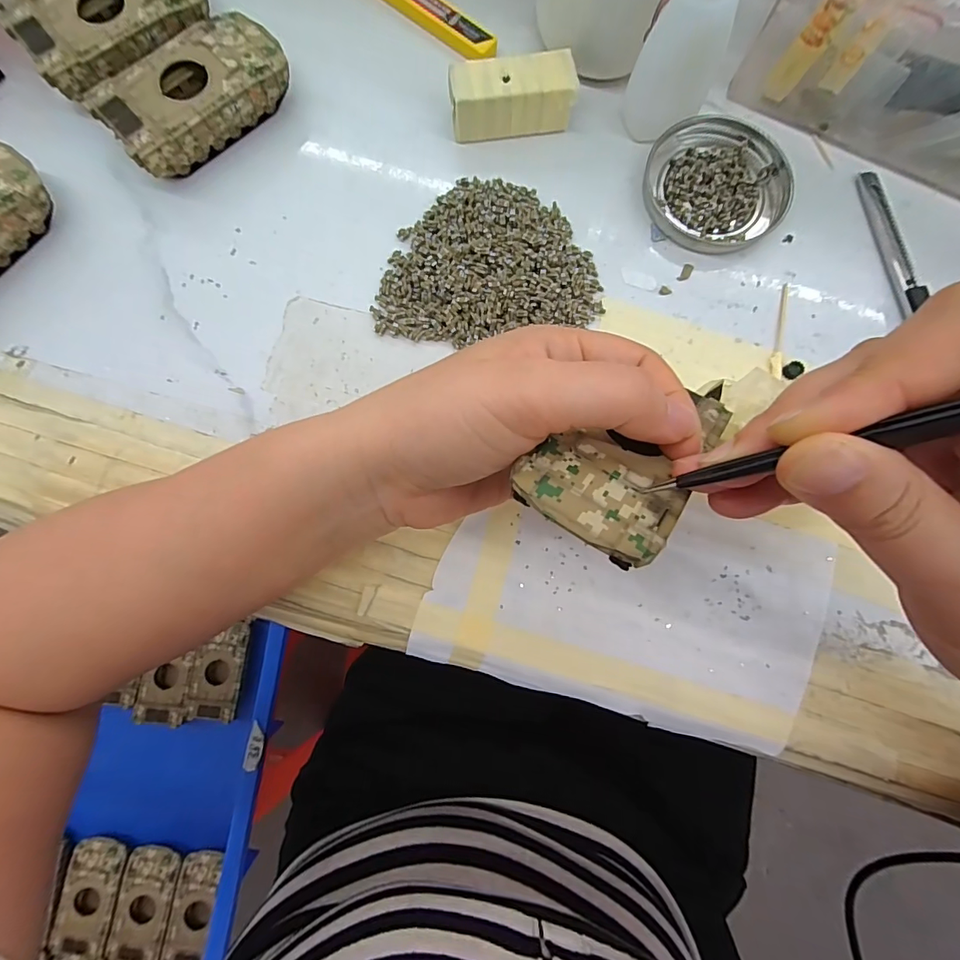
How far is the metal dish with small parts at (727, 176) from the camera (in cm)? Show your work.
Endpoints: (642, 184), (794, 184)
Physical size: about 8.5 cm
Size in the image = 794 - 642 = 152 px
Focal length: about 460 px
Distance from the camera = focal length * physical size / size in the image = 460 * 8.5 / 152 = 25.7 cm
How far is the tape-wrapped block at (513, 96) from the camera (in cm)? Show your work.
Endpoints: (449, 100), (579, 85)
Physical size: about 7.2 cm
Size in the image = sqrt((579 - 449)^2 + (100 - 85)^2) = 131 px
Distance from the camera = focal length * physical size / size in the image = 460 * 7.2 / 131 = 25.3 cm
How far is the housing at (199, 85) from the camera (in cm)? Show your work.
Endpoints: (123, 149), (276, 38)
Physical size: about 10.2 cm
Size in the image = sqrt((276 - 123)^2 + (149 - 38)^2) = 189 px
Distance from the camera = focal length * physical size / size in the image = 460 * 10.2 / 189 = 24.8 cm
